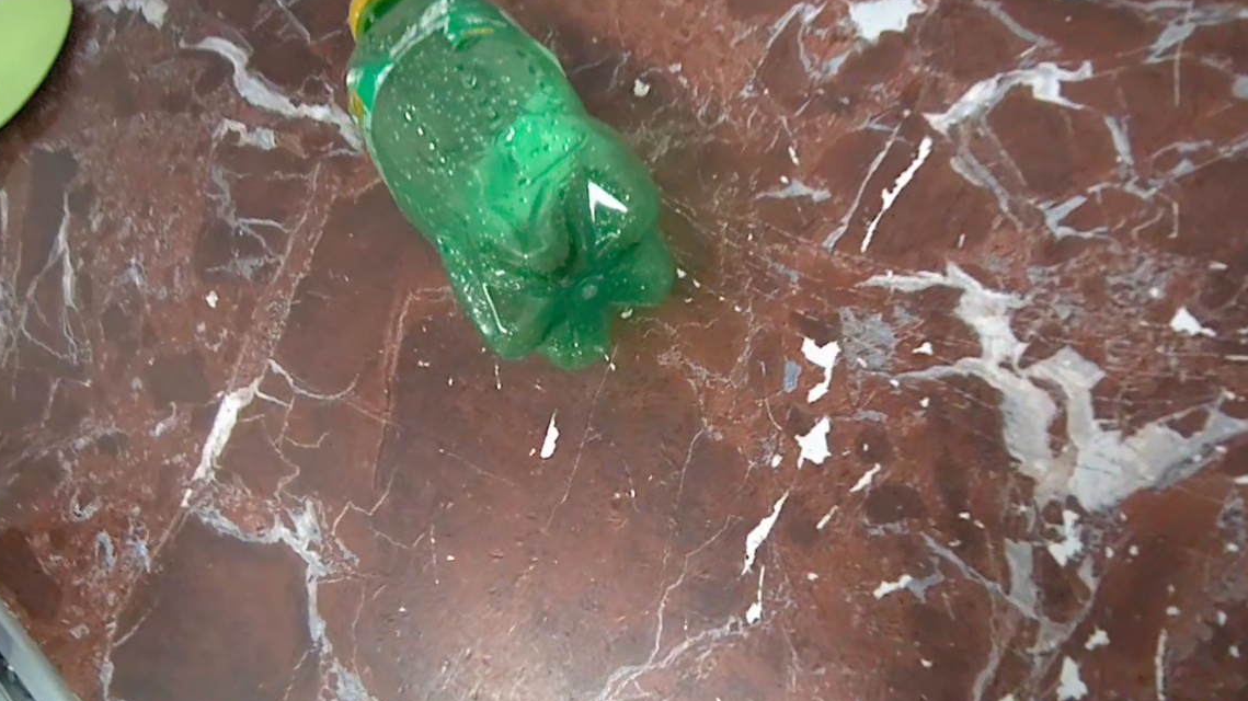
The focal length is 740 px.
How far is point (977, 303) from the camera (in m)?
0.200
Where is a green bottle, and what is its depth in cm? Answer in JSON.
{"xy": [523, 186], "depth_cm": 17.9}
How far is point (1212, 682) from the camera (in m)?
0.169
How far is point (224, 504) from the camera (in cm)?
27.7
